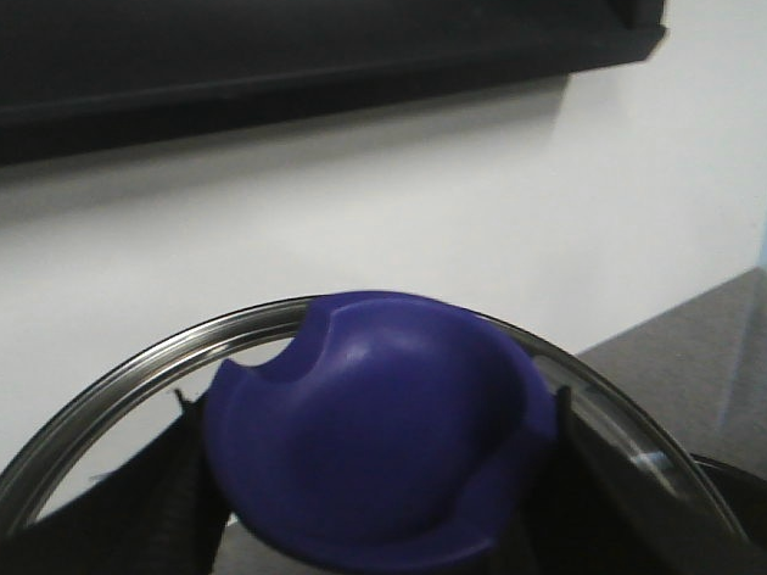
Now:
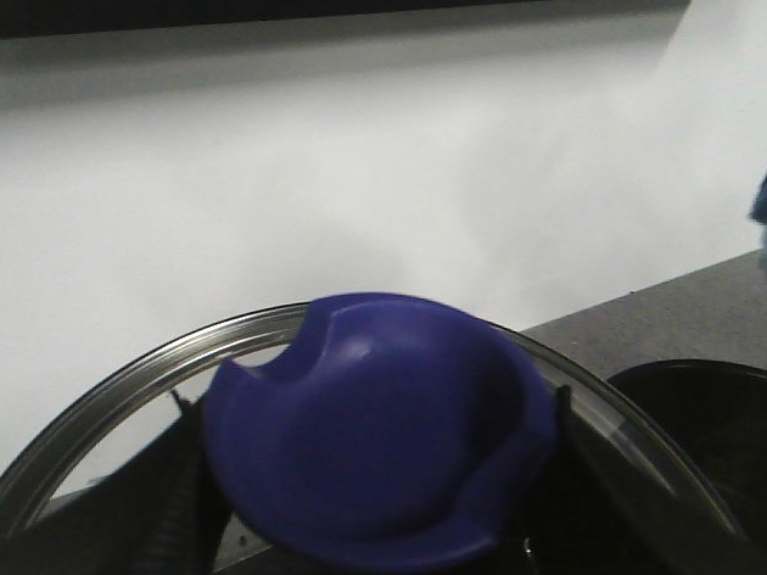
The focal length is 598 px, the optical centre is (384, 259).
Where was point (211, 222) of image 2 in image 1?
[103, 343]
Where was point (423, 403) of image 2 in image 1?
moved
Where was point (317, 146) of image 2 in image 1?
[215, 253]
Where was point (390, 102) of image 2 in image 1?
[289, 203]
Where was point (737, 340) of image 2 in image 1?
[666, 399]
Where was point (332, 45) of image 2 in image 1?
[221, 154]
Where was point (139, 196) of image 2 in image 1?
[18, 326]
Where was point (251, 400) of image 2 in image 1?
on the gripper
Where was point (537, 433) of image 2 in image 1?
on the gripper
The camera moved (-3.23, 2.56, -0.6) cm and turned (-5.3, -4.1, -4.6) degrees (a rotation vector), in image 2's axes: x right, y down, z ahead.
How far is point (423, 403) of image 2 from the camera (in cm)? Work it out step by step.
Match in image 1: it moved, so can't triangulate
Estimated depth ≈ 11.1 cm
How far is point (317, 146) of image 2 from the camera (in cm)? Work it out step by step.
Match in image 1: (215, 253)
Lens distortion: small
With the camera's turn undone = (215, 253) rotated by (5.3, 4.1, 4.6) degrees = (263, 186)
Shift in x = 263 - 317 = -54 px
Pixels from centre = 263 - 384 = -121 px
Depth = (focal length * move right - pixels from centre * move ahead) / shift = (598 * (-3.23) - (-121) * (-0.6)) / (-54) = (-1931.54 - 72.6) / (-54) = -2004.14 / (-54) = 37.1 cm
